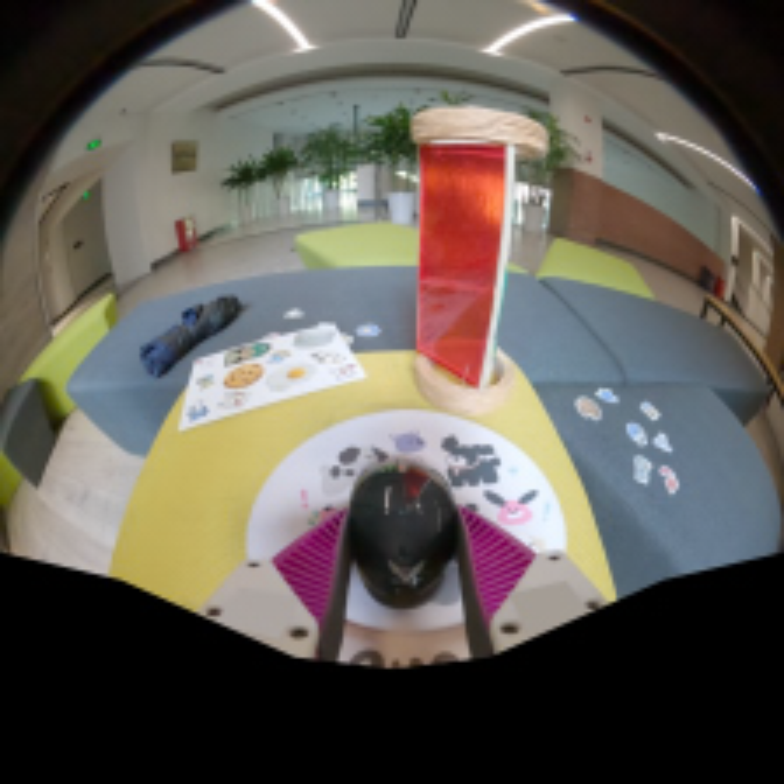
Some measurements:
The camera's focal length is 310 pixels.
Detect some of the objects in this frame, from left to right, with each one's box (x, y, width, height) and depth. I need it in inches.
dark blue folded umbrella: [140, 298, 102, 80], 17.0 in
red fire extinguisher box: [175, 217, 25, 35], 142.1 in
rectangular white sticker sheet: [178, 322, 190, 108], 13.4 in
green plant: [259, 147, 42, 53], 172.4 in
green plant: [301, 126, 56, 63], 172.6 in
white plant pot: [322, 189, 18, 25], 190.4 in
white plant pot: [388, 192, 28, 32], 126.8 in
white plant pot: [525, 203, 21, 31], 147.6 in
small sticker: [574, 396, 28, 24], 13.7 in
small sticker: [626, 424, 22, 24], 12.1 in
small sticker: [634, 455, 17, 31], 10.3 in

